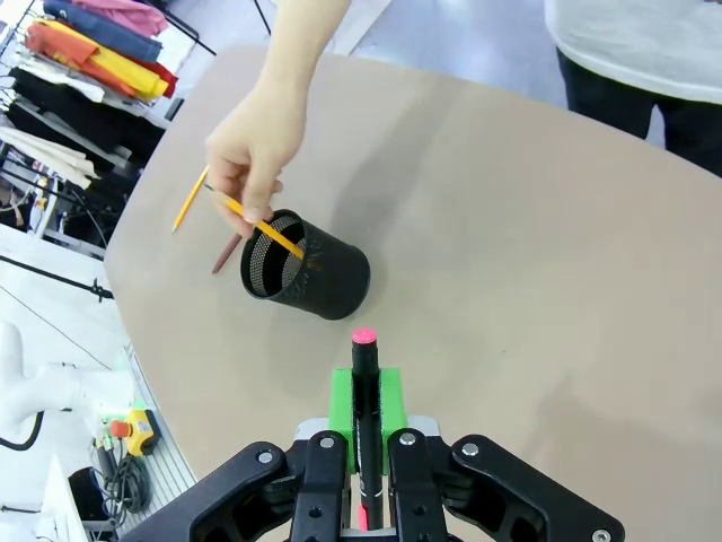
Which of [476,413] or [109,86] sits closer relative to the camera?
[476,413]

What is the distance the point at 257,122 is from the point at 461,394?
0.278m

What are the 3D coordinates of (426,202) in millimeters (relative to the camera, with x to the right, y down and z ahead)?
(64, -79, 395)

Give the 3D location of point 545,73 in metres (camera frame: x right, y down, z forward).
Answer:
(0.735, -0.835, 1.380)

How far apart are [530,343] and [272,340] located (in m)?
0.289

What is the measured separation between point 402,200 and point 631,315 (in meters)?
0.247

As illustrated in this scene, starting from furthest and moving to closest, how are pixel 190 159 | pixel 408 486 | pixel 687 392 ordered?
pixel 190 159 → pixel 687 392 → pixel 408 486

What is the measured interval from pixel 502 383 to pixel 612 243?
0.144m

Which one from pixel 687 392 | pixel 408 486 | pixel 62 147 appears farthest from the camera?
pixel 62 147

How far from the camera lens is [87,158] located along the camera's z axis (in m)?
1.580

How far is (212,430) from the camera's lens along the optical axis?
490mm

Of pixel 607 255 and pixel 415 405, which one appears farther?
pixel 415 405

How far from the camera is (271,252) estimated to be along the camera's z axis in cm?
39.9

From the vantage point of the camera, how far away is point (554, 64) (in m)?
1.366

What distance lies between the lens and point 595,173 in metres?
0.305

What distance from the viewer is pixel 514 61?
1.470m

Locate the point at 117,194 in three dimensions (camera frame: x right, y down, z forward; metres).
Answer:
(-1.855, -0.669, 2.693)

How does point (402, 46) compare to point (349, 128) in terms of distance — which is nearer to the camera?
point (349, 128)

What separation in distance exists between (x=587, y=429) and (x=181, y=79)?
431.0 cm

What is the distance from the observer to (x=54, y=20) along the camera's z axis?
111.0 centimetres

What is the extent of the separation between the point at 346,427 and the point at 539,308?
0.245 meters

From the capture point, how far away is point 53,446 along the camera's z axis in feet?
3.870

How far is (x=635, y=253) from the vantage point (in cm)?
27.2
